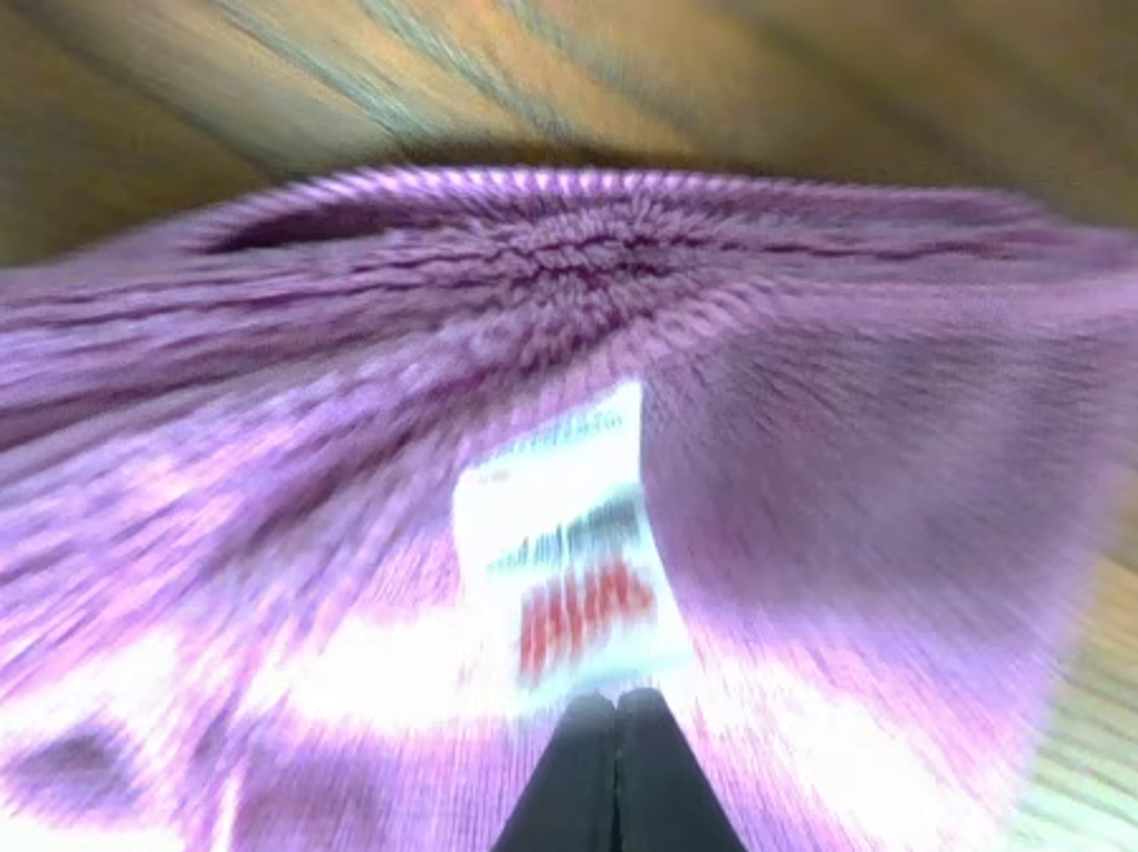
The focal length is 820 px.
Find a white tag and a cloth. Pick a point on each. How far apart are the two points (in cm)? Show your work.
White tag: at (565, 577), depth ≈ 13.2 cm
Cloth: at (142, 433), depth ≈ 11.8 cm
Gap in the image plane ≈ 6.5 cm
Depth gap = 13.2 - 11.8 = 1.4 cm
Total distance = sqrt(gap in the image plane^2 + depth gap^2) = sqrt(6.5^2 + 1.4^2) = 6.6 cm
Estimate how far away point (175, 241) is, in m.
0.12
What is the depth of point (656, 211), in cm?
12.0
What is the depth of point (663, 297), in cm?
12.2
